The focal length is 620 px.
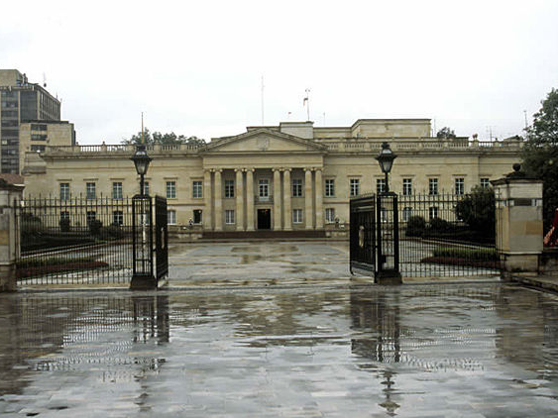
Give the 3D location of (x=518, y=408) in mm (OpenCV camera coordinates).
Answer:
(2114, 1761, 5477)

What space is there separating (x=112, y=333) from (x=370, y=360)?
4.13m

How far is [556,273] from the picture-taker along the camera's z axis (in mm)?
16492

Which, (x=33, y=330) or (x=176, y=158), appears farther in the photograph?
(x=176, y=158)

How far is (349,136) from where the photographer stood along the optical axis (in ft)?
254

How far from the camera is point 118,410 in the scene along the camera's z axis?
5.47 meters

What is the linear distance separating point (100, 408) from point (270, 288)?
9995 mm

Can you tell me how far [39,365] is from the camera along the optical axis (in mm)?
7206

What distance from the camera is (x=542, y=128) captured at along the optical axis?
38931mm

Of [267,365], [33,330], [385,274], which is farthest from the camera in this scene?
[385,274]

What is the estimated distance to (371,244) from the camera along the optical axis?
688 inches

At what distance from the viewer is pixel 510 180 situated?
16088 millimetres

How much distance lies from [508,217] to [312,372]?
1117 centimetres

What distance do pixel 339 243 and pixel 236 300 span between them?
33161 mm

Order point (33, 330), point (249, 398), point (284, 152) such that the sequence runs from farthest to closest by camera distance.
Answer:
point (284, 152)
point (33, 330)
point (249, 398)

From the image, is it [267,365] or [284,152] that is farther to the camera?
[284,152]

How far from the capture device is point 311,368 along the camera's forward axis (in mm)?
6896

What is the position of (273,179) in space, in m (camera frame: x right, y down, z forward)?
(-0.63, -3.08, 64.81)

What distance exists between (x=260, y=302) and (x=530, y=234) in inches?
311

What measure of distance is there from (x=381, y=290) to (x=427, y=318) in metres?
4.31

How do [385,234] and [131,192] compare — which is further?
[131,192]

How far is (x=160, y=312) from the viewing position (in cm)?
1155

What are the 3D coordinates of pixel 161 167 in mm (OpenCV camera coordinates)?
(-12413, -4329, 64558)
